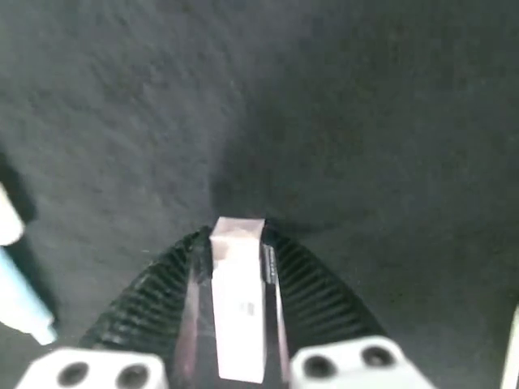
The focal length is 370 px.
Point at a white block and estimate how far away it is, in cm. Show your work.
Location: (237, 308)
Endpoints: (212, 301), (263, 300)
Span in the image = √((263 - 212)² + (301 - 300)²) = 51 px
Real span ≈ 1.8 cm
Depth = focal length · real span / span in the image = 370 · 1.8 / 51 = 13.1 cm
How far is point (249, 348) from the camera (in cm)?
13.5
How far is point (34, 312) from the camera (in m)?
0.143
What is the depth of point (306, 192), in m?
0.116
